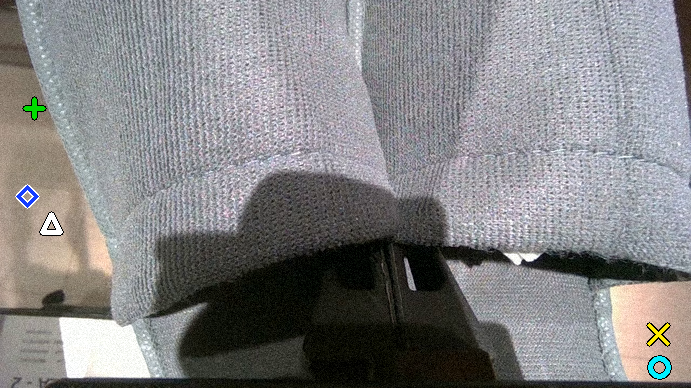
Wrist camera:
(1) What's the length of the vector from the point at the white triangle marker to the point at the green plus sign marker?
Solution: About 0.252 m.
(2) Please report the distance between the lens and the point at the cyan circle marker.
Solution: About 0.615 m.
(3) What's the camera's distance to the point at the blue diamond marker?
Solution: About 0.671 m.
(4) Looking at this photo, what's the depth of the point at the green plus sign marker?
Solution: About 0.715 m.
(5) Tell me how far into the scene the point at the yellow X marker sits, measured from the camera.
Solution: About 0.629 m.
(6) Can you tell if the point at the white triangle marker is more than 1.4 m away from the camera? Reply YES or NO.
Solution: NO.
